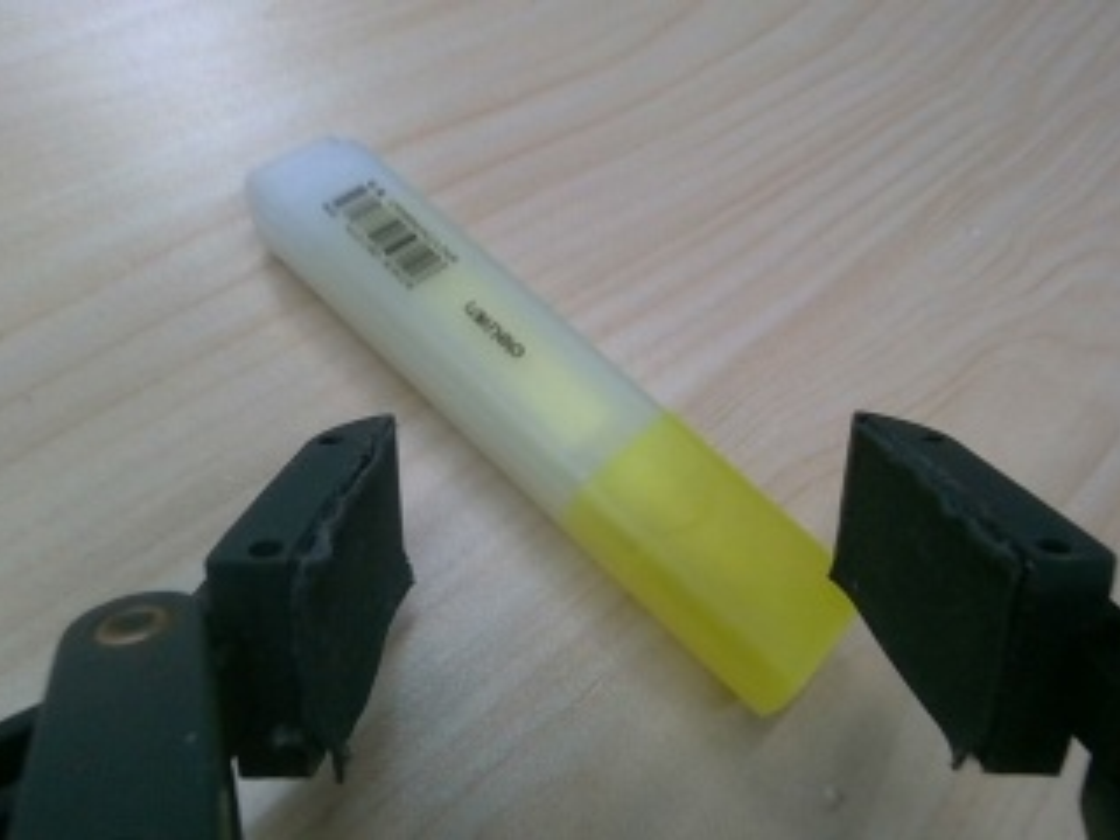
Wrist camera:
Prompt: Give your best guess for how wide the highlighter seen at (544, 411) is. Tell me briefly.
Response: Looks like 0.9 inches.

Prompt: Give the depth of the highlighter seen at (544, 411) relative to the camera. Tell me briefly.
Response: Roughly 4.5 inches from the viewpoint.

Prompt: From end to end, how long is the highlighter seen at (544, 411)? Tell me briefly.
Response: It comes to about 4.6 inches.

